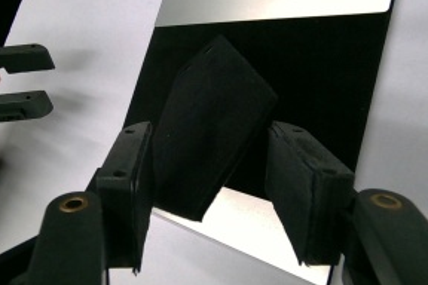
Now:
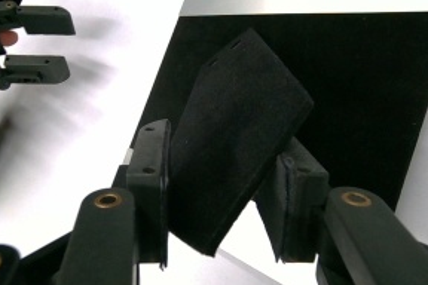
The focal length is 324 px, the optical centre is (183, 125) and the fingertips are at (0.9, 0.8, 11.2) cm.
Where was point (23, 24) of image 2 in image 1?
[3, 64]
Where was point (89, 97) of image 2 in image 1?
[77, 127]
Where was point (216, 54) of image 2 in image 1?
[190, 59]
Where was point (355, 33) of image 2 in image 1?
[308, 37]
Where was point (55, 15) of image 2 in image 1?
[33, 52]
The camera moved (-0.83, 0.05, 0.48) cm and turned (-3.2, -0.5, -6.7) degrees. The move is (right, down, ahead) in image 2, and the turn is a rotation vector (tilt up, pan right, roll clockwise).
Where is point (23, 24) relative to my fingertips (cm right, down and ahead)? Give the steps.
In image 1: (3, 64)
Lens distortion: small
With the camera's turn undone = (3, 64) rotated by (3.2, 0.5, 6.7) degrees = (14, 25)
Parallax in x = 14 - 23 = -9 px, too small to triangulate
Depth by eye ≈ 25.6 cm
Right of the camera ≈ -12.8 cm
Down from the camera ≈ -8.1 cm
Offset = (right, down, depth) - fingertips = (-12.8, -8.1, 25.6) - (0.9, 0.8, 11.2) = (-13.7, -8.9, 14.4) cm
If I closed now, would that point be between the fingertips? no
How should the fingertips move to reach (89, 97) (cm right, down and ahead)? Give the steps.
In image 1: (77, 127)
Lens distortion: small
With the camera's turn undone = (77, 127) rotated by (3.2, 0.5, 6.7) degrees = (81, 97)
Parallax in x = 81 - 89 = -8 px, too small to triangulate
Depth by eye ≈ 27.3 cm
Right of the camera = (x - centre x) × depth / focal length = (89 - 183) × 27.3 / 324 = -7.9 cm
Down from the camera = (y - centre y) × depth / focal length = (97 - 125) × 27.3 / 324 = -2.4 cm
Offset = (right, down, depth) - fingertips = (-7.9, -2.4, 27.3) - (0.9, 0.8, 11.2) = (-8.8, -3.2, 16.1) cm
If I closed now, would that point be between the fingertips? no
